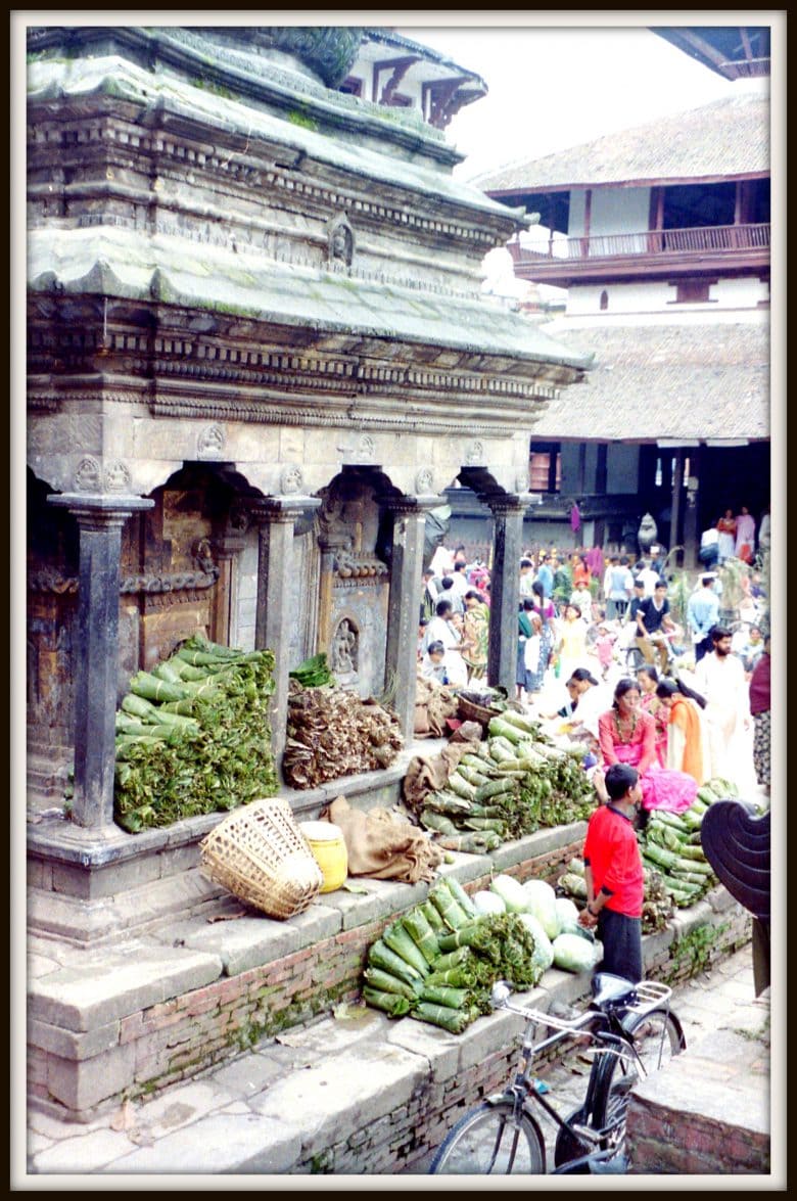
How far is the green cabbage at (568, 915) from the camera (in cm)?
904.7
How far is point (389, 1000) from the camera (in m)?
7.809
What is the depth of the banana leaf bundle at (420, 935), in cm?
803.1
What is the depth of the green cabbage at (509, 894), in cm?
891.4
